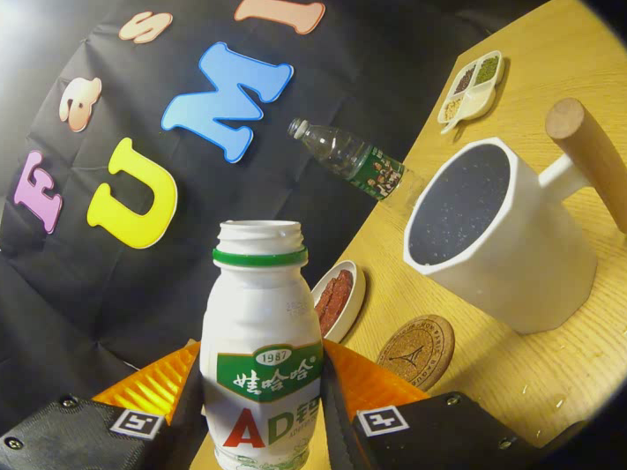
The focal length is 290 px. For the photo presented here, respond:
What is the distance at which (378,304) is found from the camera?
255 mm

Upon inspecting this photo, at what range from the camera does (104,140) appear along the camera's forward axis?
2.255 ft

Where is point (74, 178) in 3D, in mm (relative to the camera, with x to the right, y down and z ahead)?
(-779, -215, 698)

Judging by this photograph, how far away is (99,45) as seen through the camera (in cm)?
62.6

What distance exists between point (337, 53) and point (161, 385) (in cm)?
86.5

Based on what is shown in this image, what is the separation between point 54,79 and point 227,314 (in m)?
1.40

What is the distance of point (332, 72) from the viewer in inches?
26.14

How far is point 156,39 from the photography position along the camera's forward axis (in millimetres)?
630

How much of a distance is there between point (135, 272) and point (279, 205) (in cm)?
49.1

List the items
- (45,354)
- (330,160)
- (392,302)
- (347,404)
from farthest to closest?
1. (45,354)
2. (330,160)
3. (392,302)
4. (347,404)

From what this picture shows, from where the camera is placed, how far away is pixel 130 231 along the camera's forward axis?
72.0 centimetres

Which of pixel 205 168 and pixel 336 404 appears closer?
pixel 336 404

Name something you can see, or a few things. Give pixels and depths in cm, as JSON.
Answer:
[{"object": "uncapped white plastic bottle", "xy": [261, 341], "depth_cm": 9.4}]

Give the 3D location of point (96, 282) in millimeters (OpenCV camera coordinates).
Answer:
(-691, 187, 733)

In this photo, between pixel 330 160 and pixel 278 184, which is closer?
pixel 330 160

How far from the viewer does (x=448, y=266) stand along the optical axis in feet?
0.26

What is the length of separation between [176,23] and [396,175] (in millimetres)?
939

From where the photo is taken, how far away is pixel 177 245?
72.8 centimetres
